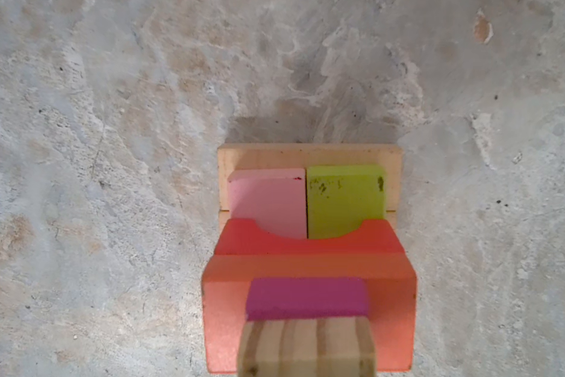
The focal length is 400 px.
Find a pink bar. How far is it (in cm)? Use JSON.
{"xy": [265, 202], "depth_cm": 15.3}
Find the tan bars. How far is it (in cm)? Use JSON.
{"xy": [309, 156], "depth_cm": 16.3}
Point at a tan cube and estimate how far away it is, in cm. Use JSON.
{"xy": [307, 362], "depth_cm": 8.6}
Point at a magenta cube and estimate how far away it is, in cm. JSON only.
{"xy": [307, 296], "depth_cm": 10.7}
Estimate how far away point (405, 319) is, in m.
0.113
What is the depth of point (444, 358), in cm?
20.3
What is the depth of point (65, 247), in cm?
18.8
